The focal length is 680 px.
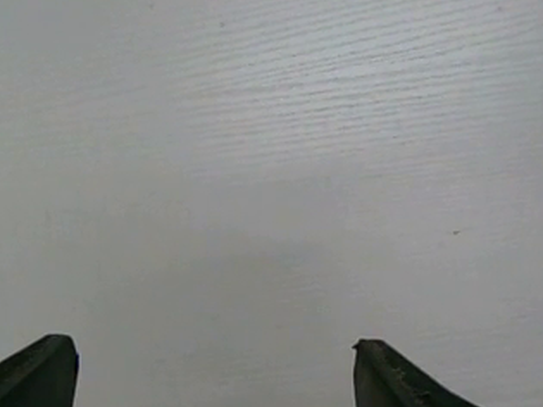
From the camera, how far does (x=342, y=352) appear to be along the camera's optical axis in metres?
0.381

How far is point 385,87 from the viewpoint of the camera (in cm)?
38.5

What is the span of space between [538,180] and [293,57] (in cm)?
15.0

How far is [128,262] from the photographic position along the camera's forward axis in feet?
1.273

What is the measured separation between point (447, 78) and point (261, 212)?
0.125m

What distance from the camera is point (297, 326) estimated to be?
383mm

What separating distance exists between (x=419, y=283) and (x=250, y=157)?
11.8cm

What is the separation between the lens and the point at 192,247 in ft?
1.269

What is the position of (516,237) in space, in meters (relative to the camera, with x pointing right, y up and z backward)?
(0.135, -0.019, -0.380)

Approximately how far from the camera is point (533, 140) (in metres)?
0.381

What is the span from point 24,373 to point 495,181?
317 mm

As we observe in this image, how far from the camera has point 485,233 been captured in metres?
0.380

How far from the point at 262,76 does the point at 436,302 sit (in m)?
0.159

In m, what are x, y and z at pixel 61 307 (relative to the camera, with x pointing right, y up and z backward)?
(-0.124, -0.061, -0.389)

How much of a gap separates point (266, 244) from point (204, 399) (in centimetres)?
9.7

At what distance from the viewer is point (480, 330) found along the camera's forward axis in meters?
0.379

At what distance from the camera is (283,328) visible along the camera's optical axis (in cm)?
38.3

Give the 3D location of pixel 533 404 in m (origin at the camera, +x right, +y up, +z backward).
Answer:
(0.147, -0.113, -0.376)
